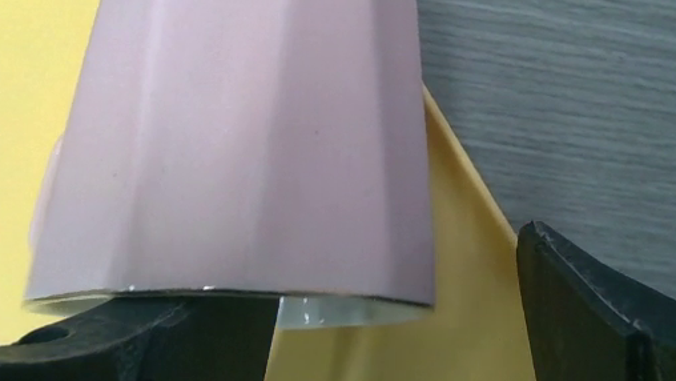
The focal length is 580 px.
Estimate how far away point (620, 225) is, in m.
0.176
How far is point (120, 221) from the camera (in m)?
0.099
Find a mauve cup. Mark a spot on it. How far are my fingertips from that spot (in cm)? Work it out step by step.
Where the fingertips would meet: at (398, 234), depth: about 14.9 cm
Mauve cup: at (238, 173), depth: about 10.2 cm
Ahead = object depth - fingertip depth = 10.2 - 14.9 = -4.7 cm
Right of the fingertips: about -2.7 cm
Down from the fingertips: about -1.6 cm
Straight-line distance = sqrt(ahead^2 + right^2 + down^2) = sqrt((-4.7)^2 + (-2.7)^2 + (-1.6)^2) = 5.7 cm
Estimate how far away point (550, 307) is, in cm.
11.7
